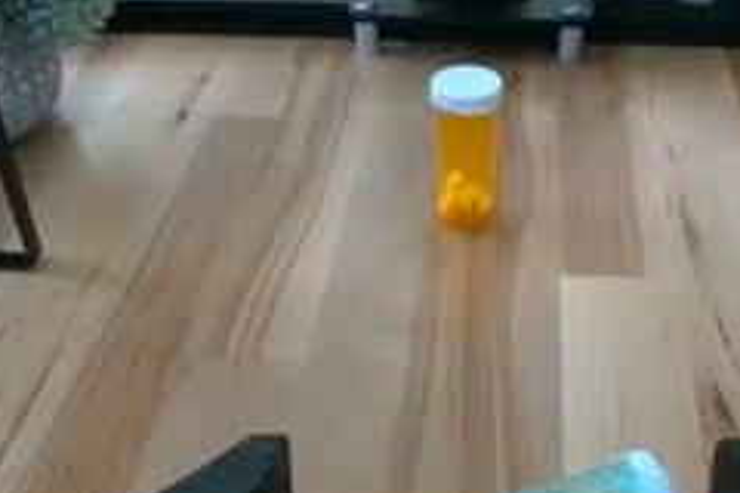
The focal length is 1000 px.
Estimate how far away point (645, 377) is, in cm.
34.1
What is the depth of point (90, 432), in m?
0.324
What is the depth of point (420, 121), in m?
0.477
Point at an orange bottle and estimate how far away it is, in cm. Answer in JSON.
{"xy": [467, 87], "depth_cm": 37.4}
